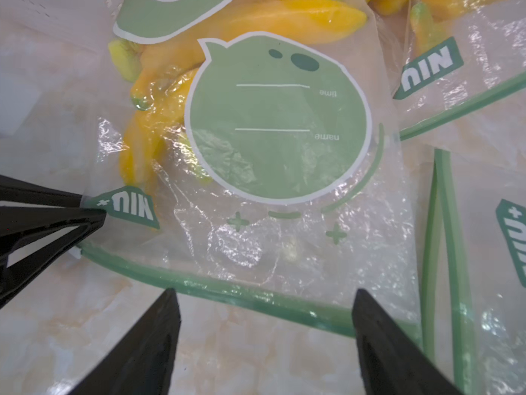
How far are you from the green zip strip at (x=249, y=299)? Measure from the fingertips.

112 millimetres

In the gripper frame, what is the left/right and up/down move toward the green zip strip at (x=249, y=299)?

17 millimetres left; 88 millimetres down

